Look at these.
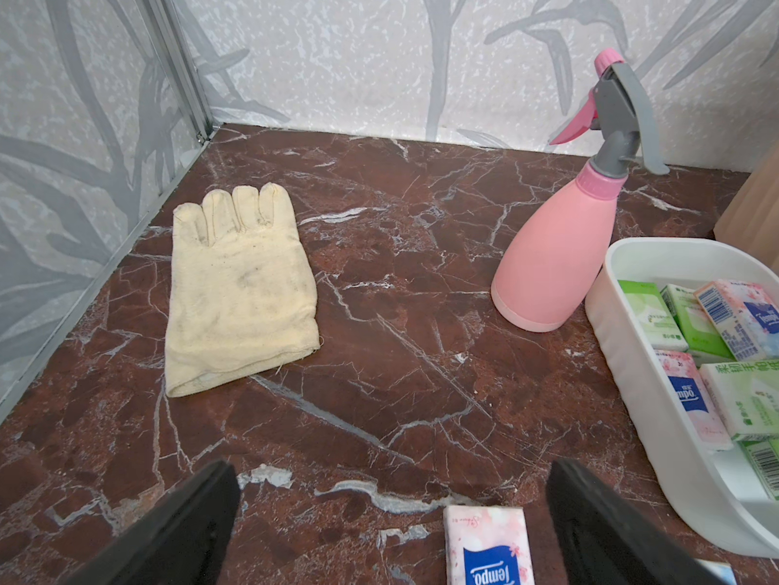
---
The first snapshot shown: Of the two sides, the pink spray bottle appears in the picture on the right.
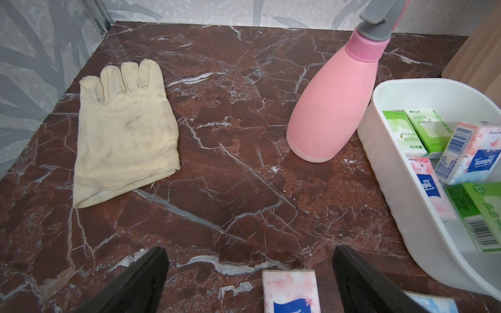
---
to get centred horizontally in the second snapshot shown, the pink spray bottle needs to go left.
